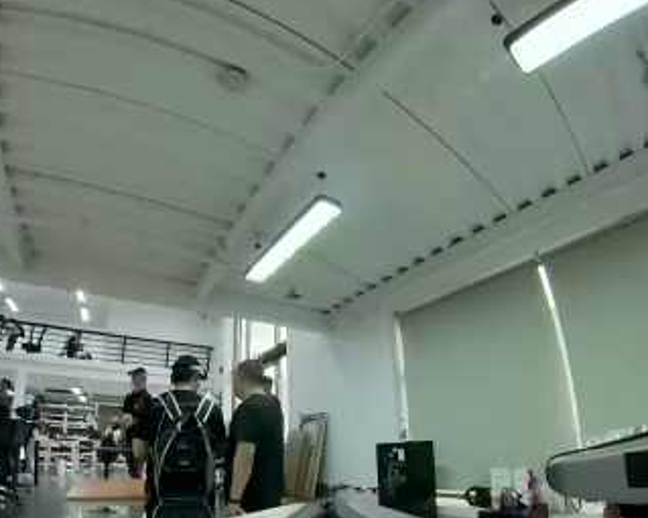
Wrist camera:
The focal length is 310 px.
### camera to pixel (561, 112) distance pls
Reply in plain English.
That's 5.5 feet.

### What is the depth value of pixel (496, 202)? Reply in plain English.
That's 7.9 feet.

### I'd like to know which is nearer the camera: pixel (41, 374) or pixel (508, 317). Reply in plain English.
Closer: pixel (508, 317)

